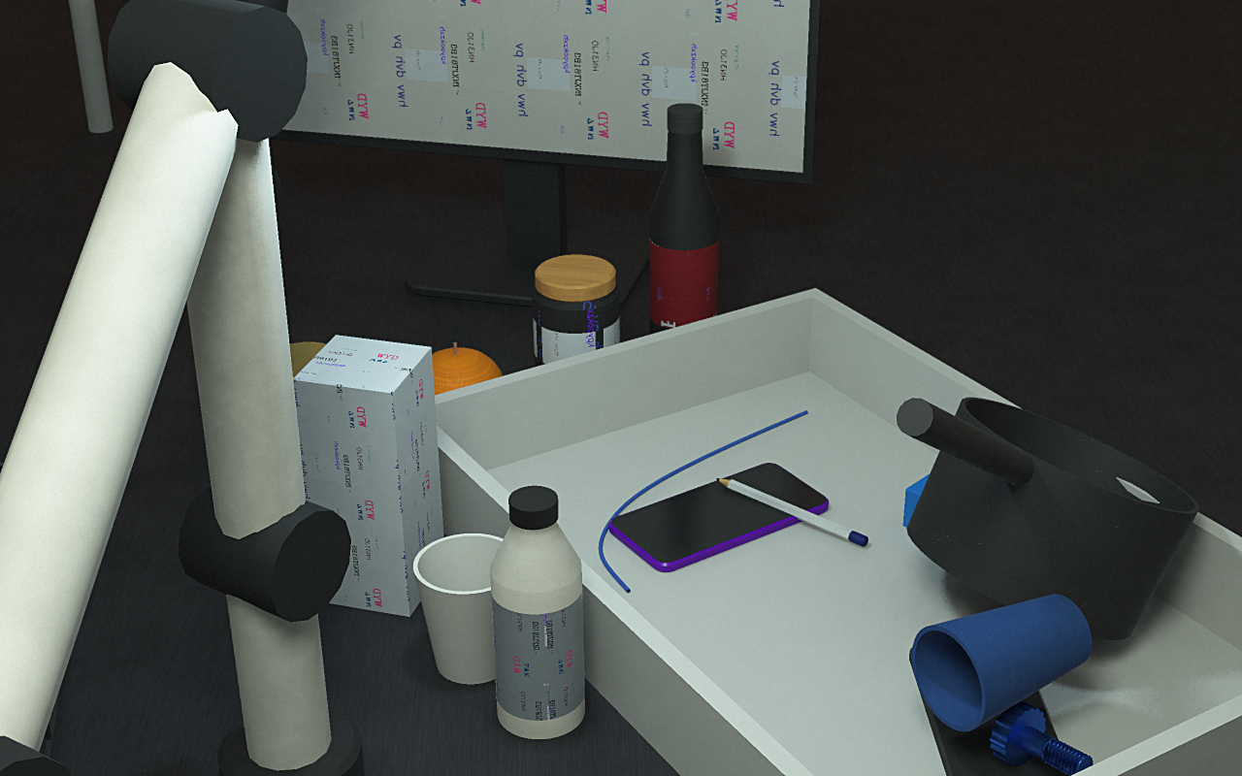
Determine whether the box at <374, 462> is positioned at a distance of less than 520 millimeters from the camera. No.
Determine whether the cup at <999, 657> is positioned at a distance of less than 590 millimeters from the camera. No.
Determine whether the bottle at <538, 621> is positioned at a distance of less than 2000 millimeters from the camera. Yes.
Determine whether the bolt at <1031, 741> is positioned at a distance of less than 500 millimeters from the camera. No.
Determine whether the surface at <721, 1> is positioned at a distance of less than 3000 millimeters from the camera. Yes.
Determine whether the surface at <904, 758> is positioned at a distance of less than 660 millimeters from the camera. No.
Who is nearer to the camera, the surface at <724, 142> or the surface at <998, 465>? The surface at <998, 465>.
